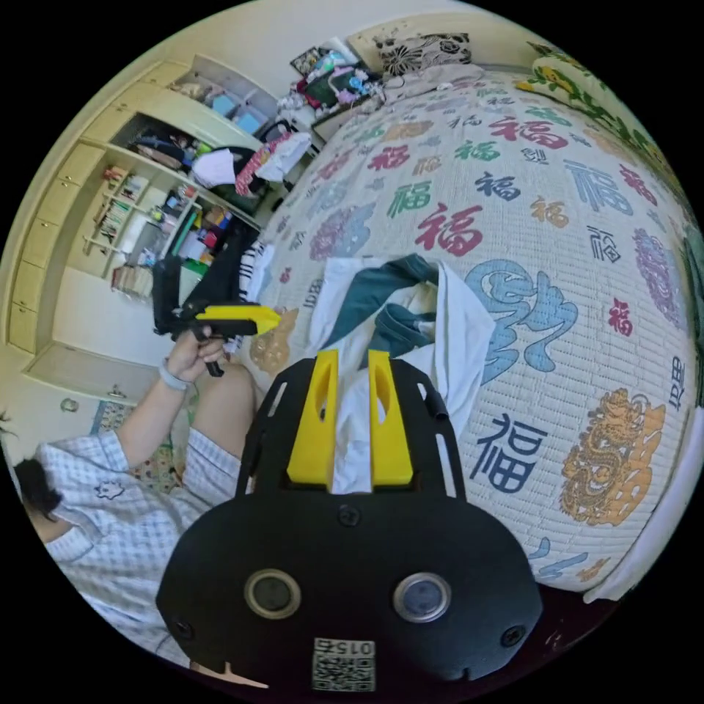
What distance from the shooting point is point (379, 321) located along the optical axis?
0.953ft

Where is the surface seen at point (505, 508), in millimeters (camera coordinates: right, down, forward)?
(190, 184, 165)

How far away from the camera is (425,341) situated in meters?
0.258

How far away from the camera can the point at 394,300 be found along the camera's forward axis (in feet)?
1.035

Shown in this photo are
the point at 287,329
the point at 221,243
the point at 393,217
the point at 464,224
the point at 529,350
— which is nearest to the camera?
the point at 529,350

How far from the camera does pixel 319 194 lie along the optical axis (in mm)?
564

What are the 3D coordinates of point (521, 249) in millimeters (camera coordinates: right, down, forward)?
(248, -158, 211)

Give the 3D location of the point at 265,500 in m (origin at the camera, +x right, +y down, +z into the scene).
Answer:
(-0.024, 0.040, 0.046)

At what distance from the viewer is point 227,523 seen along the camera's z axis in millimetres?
38

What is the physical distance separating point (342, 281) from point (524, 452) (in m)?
0.406

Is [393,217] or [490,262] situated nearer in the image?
[490,262]

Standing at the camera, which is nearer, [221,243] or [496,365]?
[496,365]

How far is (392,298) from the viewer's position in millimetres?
319

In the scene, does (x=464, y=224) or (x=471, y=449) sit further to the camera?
(x=464, y=224)

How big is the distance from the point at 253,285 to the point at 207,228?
2.189m

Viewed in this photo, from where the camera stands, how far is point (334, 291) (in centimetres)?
39.6

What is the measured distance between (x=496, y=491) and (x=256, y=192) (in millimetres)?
1883

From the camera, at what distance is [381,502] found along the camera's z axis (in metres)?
0.047

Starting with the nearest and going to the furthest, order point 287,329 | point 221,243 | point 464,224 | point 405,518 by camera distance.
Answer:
point 405,518 < point 464,224 < point 287,329 < point 221,243

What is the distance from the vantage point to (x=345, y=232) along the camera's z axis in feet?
1.400

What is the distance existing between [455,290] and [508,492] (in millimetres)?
269

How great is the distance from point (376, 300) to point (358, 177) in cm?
45.5
